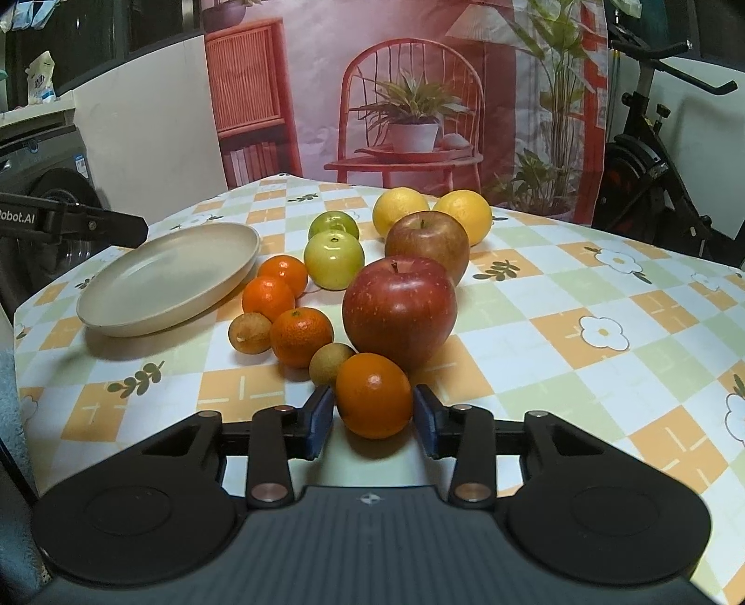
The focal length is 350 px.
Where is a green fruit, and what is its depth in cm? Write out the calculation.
Location: (335, 255)
Edges: (314, 281), (350, 235)
Size in pixels = sqrt((350 - 314)**2 + (281 - 235)**2) = 58 px
True size ~ 4.6 cm
Depth = focal length * true size / size in pixels = 350 * 4.6 / 58 = 27.8 cm
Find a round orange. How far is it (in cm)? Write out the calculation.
Location: (373, 389)
Edges: (373, 353), (373, 439)
Size in pixels = 439 - 353 = 86 px
True size ~ 3.5 cm
Depth = focal length * true size / size in pixels = 350 * 3.5 / 86 = 14.2 cm
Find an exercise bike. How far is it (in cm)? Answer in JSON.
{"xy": [645, 202], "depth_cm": 89.5}
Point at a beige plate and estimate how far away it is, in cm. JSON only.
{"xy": [172, 278], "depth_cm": 31.6}
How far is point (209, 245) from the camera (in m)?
0.361
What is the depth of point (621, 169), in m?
0.956
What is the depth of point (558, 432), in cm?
7.7
